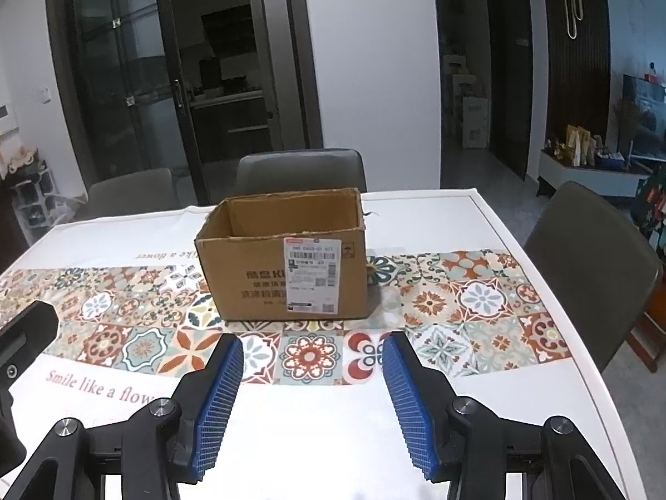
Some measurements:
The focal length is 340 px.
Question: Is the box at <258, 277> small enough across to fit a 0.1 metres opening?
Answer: nope

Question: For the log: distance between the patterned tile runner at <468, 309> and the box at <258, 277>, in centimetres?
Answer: 32.2 centimetres

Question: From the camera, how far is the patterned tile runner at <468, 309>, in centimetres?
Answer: 48.7 centimetres

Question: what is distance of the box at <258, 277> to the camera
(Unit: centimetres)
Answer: 47.3 centimetres

